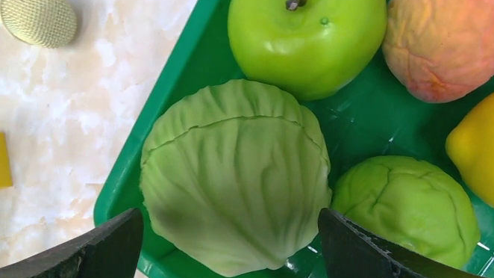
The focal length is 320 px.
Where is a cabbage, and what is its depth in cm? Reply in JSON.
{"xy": [235, 164], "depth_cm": 12.6}
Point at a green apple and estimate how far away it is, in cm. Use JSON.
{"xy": [305, 33], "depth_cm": 14.0}
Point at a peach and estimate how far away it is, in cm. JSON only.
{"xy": [459, 29], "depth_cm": 13.4}
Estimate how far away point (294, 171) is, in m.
0.133
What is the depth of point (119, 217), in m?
0.127
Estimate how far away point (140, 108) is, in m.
0.248
